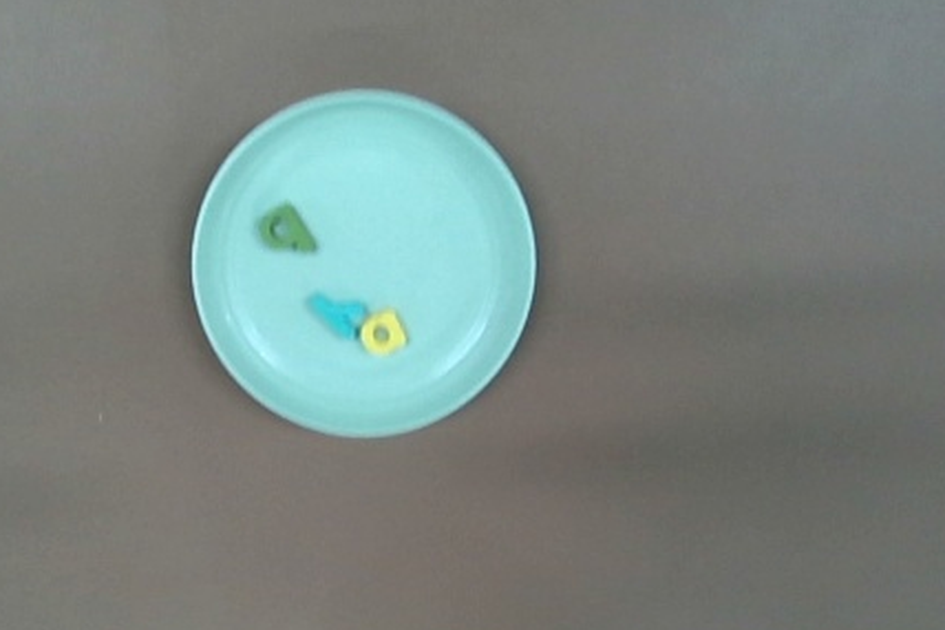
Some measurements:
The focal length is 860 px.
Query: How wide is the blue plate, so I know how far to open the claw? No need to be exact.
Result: 196 mm.
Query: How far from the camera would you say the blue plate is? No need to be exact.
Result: 500 mm.
